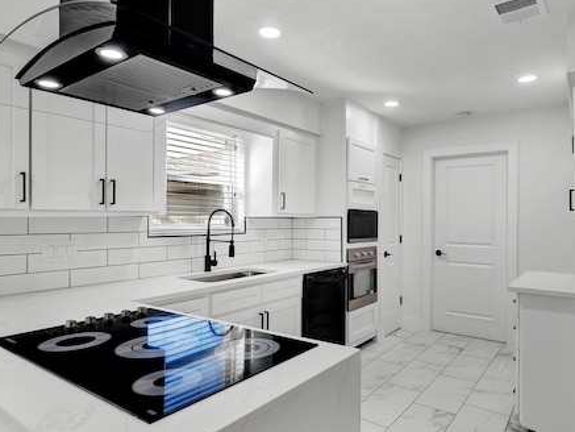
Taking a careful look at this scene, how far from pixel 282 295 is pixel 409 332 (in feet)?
7.69

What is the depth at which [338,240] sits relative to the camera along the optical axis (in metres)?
4.04

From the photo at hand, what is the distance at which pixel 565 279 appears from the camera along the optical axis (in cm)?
266

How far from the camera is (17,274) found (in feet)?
7.67

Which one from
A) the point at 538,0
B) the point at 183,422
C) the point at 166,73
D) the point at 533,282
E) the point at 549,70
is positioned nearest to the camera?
the point at 183,422

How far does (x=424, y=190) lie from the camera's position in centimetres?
490

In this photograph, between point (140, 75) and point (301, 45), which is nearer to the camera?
point (140, 75)

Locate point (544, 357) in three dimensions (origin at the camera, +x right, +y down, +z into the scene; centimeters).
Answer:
(150, 83, 236)

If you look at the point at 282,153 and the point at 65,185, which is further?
the point at 282,153

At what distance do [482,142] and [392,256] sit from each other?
1.62m

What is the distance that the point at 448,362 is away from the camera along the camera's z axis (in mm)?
3780

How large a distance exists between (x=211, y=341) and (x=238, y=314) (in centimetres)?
147

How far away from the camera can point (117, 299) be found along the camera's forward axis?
2.23 meters

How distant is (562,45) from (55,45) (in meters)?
2.95

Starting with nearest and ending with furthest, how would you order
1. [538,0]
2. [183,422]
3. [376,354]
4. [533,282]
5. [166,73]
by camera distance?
[183,422], [166,73], [538,0], [533,282], [376,354]

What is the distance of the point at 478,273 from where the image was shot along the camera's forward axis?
4.58 metres

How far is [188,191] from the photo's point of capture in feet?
11.0

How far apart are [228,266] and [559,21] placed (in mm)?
2889

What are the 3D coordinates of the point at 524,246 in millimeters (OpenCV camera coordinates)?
(2497, 326, 4243)

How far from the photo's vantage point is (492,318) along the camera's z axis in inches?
176

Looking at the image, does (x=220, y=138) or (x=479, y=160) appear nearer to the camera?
(x=220, y=138)

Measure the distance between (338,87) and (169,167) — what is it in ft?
5.33

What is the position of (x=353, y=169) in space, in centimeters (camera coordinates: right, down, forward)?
(66, -46, 410)
